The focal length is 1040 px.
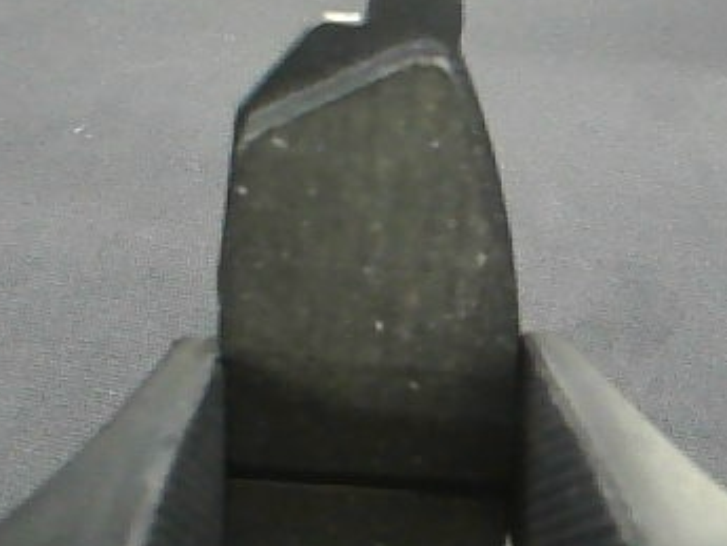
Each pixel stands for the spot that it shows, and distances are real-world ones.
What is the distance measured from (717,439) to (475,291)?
0.345 meters

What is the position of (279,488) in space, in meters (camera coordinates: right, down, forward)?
(-0.009, 0.024, 0.121)

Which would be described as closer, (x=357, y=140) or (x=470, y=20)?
(x=357, y=140)

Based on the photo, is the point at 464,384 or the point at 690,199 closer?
the point at 464,384

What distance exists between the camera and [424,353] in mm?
118

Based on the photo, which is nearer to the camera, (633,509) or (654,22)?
(633,509)

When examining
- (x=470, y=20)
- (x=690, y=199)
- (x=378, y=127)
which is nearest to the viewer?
(x=378, y=127)

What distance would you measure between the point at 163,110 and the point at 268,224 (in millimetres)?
508

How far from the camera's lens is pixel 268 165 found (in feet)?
0.384

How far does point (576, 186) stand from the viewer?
0.546 metres

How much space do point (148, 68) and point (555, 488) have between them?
57.4 centimetres

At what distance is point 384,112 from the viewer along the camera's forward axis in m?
0.115

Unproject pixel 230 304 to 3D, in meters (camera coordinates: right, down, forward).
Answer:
(-0.015, 0.003, 0.117)

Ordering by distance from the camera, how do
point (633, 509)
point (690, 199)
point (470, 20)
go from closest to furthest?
point (633, 509)
point (690, 199)
point (470, 20)

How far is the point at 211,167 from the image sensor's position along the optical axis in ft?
1.854

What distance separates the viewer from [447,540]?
12.4 cm

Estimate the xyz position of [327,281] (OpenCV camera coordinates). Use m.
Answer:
(-0.004, 0.001, 0.117)

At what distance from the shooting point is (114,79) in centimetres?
63.1

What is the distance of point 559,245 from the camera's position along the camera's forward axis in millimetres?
514

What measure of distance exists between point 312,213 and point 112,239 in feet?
1.403

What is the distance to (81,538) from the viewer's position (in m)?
0.079

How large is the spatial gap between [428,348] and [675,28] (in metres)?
0.595

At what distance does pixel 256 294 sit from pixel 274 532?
2.8 centimetres
